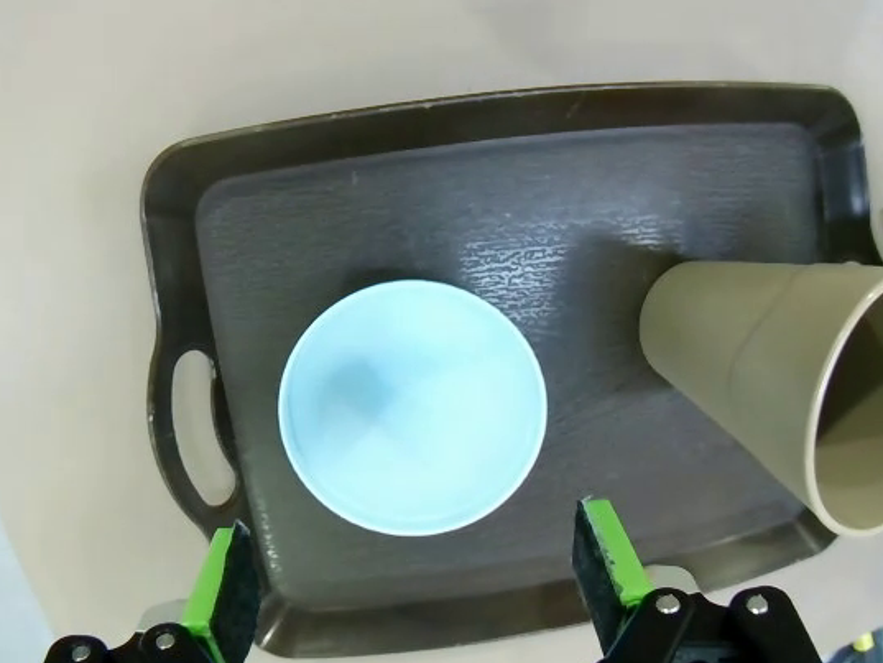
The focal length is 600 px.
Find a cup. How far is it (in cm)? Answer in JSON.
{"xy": [773, 387], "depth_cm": 15.8}
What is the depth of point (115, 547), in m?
0.327
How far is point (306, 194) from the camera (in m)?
0.287
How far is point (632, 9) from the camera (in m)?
0.270
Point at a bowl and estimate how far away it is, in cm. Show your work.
Location: (413, 407)
Edge pixels: (278, 408), (546, 408)
Apparent size = 546 - 278 = 268 px
Real size ≈ 11.4 cm
Depth = focal length × real size / apparent size = 600 × 11.4 / 268 = 25.5 cm
